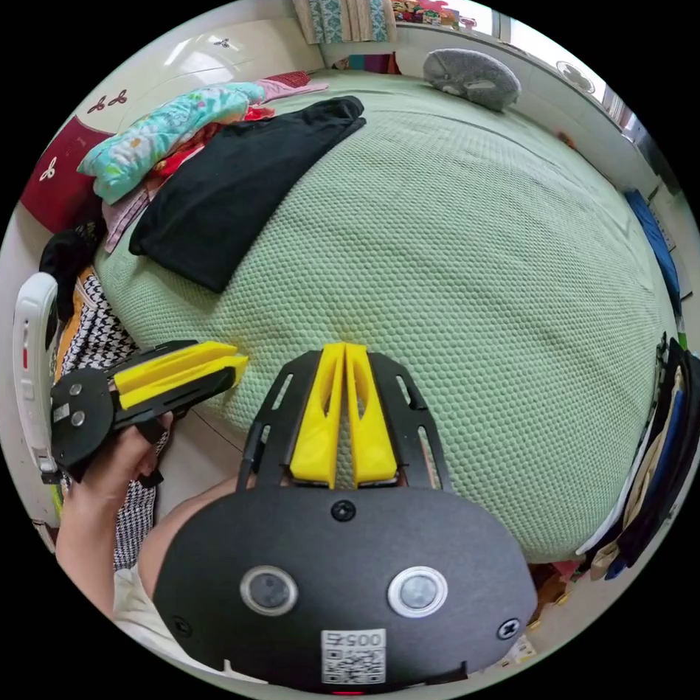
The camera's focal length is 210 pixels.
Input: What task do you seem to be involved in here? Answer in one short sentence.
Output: It looks like handling or folding clothes on a bed.
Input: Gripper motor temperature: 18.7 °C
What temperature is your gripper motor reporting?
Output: 18.7 °C
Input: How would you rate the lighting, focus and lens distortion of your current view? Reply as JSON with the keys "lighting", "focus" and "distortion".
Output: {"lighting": "bright", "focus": "mostly sharp", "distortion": "strong fisheye"}
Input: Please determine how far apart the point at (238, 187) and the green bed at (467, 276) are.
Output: 283 mm.
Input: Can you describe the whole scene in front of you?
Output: A bed with a textured light green cover fills most of the view, with a black garment and some colourful fabrics piled on its left side and a grey cushion at the far edge. Two black grippers with yellow fingers are in the foreground, and a person's hand is holding the one on the left. More clothes or fabrics hang at the right edge of the view.
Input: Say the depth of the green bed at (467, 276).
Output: 168 mm.
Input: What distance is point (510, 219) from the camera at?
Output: 177 mm.
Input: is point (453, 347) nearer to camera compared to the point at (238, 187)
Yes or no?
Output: Yes.
